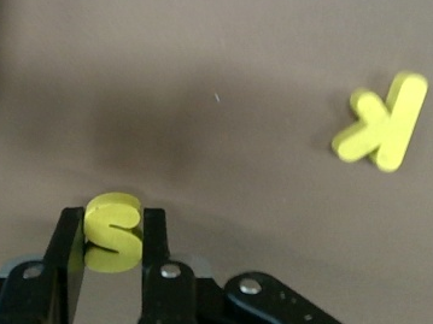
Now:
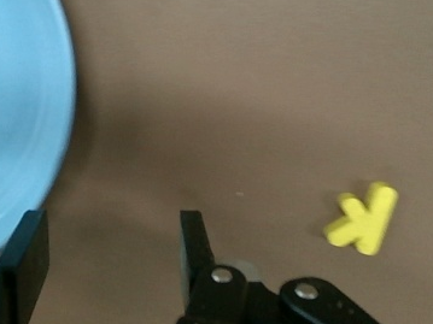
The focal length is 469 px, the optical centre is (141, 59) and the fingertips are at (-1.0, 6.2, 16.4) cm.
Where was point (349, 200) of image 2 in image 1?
[364, 98]
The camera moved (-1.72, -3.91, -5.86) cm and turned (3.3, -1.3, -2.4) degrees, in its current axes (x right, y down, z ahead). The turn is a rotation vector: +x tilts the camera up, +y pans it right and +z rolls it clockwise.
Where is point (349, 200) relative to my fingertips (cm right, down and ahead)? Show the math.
Same point in image 1: (364, 98)
Lens distortion: small
Without the rotation = (364, 98) rotated by (-3.3, 1.3, 2.4) degrees = (376, 136)
Parallax in y = 136 − 200 = -64 px
Pixels from centre = 136 − 59 = 77 px
Depth = (focal length × move down − pixels from centre × move ahead) ÷ parallax = (469 × (-3.91) − 77 × (-5.86)) ÷ (-64) = (-1833.79 − (-451.22)) ÷ (-64) = -1382.57 ÷ (-64) = 21.6 cm
Right of the camera ≈ 9.7 cm
Down from the camera ≈ 6.6 cm
From the fingertips = (right, down, depth) − fingertips = (9.7, 6.6, 21.6) − (-1.0, 6.2, 16.4) = (10.7, 0.4, 5.2) cm
Would closing now pinch that exact spot? no
